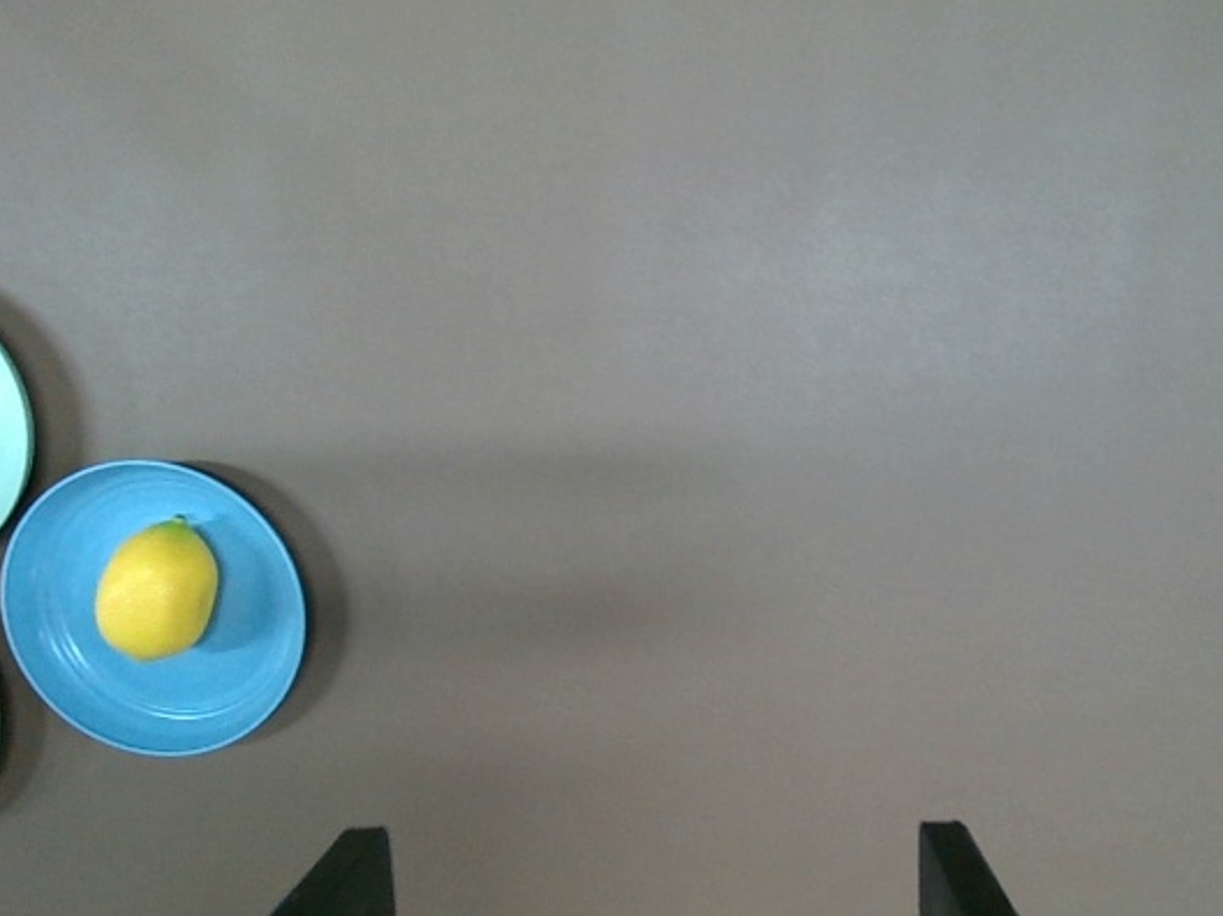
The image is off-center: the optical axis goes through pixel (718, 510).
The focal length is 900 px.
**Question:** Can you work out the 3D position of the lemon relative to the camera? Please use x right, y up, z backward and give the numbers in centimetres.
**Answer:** (-33.5, -4.3, -53.3)

